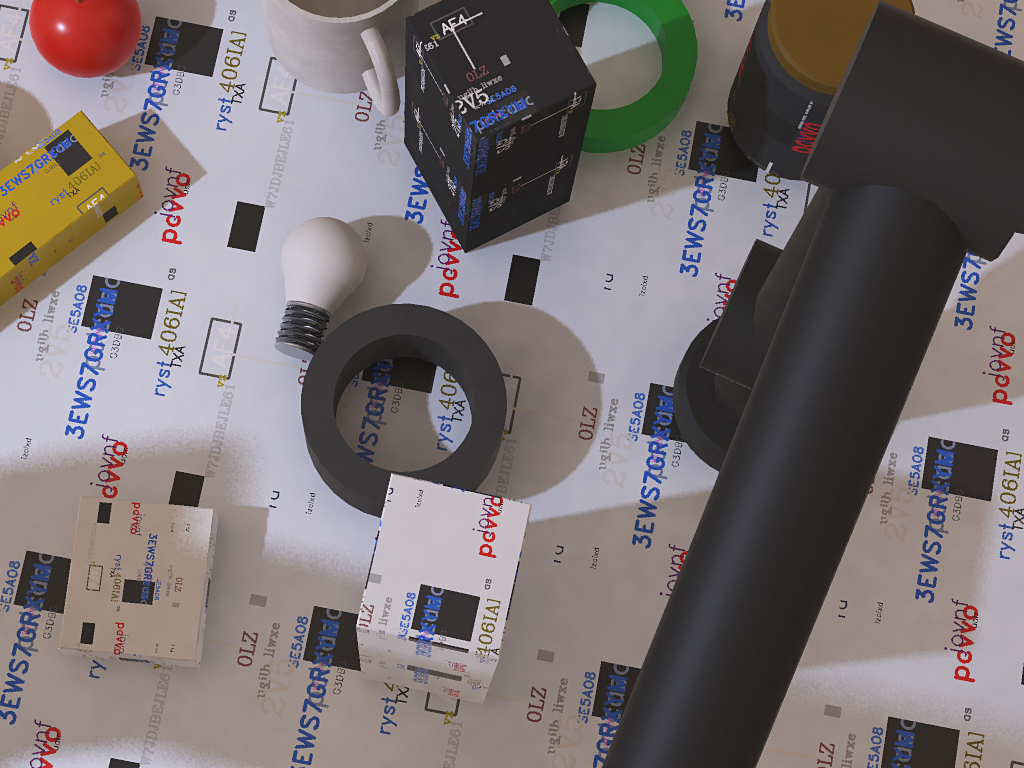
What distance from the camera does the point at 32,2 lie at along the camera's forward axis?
128.5cm

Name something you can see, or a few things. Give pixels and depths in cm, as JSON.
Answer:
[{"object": "mug", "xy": [342, 44], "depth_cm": 125.3}]

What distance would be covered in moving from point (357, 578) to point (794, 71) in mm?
360

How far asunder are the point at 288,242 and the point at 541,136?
0.173 meters

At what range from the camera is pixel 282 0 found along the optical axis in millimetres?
1225

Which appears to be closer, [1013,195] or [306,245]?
[1013,195]

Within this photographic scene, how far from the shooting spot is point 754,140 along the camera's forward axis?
1.294 m

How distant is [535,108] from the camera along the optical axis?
3.715 feet

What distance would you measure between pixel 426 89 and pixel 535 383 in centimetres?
19.5

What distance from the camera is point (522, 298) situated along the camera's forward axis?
4.267 feet

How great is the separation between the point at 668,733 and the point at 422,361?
0.472 m

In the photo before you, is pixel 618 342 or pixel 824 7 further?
pixel 618 342

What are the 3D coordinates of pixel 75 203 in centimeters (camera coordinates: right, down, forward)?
(-24.0, -9.9, 126.1)

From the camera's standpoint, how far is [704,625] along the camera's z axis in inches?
33.33

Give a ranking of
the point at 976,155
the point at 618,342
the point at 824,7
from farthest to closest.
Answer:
the point at 618,342, the point at 824,7, the point at 976,155

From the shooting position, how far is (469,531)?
3.488 ft

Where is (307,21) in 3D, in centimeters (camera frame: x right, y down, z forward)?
(-10.9, -19.4, 122.9)

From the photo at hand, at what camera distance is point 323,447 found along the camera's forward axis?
48.22 inches
